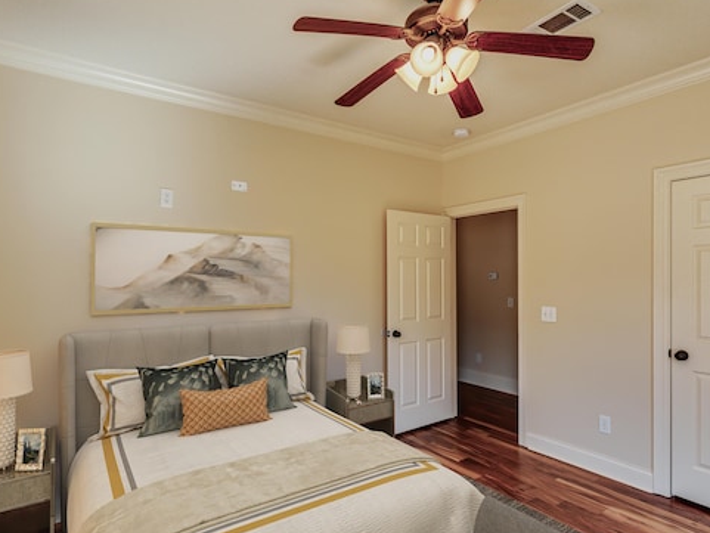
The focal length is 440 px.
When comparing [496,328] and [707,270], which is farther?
[496,328]

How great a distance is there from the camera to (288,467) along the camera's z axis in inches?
77.3

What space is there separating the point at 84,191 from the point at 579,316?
141 inches

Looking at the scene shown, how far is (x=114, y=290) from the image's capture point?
9.26 feet

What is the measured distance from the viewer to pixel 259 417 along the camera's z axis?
2.59 meters

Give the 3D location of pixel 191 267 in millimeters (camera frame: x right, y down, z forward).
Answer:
(-1148, 11, 3092)

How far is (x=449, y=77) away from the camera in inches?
74.6

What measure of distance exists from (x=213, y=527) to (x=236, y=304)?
1.89 m

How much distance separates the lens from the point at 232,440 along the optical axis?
91.8 inches

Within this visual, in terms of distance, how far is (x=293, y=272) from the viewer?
3.54 m

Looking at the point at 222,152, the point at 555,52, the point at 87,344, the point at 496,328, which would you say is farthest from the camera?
the point at 496,328

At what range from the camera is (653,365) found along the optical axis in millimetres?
2950

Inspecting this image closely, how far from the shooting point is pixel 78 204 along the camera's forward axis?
2734mm

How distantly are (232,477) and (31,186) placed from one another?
2069 mm

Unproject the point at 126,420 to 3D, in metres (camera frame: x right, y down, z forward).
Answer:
(-1.29, 0.87, 2.48)

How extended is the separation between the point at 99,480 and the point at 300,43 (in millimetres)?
2386

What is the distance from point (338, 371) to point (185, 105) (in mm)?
2380

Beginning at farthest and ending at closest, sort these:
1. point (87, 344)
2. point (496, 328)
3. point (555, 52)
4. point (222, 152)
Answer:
point (496, 328)
point (222, 152)
point (87, 344)
point (555, 52)

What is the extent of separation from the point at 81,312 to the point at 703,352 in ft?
12.8

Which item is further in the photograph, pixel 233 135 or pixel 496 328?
pixel 496 328

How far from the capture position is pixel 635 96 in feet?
9.93

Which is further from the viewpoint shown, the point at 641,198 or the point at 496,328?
the point at 496,328

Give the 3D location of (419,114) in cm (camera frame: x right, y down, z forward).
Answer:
(52, -121, 351)
